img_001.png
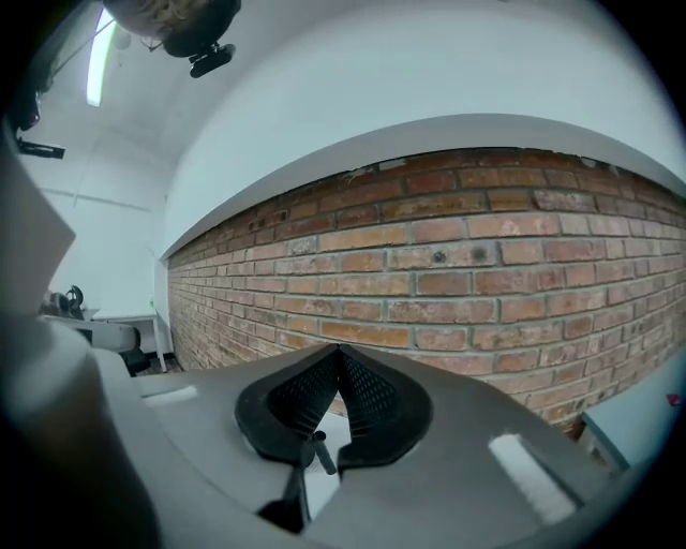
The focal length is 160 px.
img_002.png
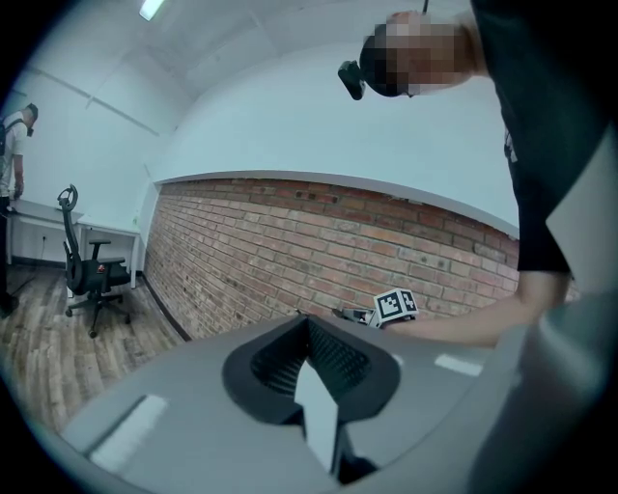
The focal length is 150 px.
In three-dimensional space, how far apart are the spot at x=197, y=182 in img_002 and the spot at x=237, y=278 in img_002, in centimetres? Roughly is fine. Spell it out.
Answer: one hundred centimetres
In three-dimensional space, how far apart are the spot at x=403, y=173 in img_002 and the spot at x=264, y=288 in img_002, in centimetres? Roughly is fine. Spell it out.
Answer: eighty centimetres
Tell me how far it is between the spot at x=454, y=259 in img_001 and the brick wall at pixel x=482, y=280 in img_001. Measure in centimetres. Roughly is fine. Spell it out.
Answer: seven centimetres
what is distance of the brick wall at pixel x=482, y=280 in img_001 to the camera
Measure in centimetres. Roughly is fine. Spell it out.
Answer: twenty-six centimetres
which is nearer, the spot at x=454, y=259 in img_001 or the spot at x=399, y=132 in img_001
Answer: the spot at x=399, y=132 in img_001
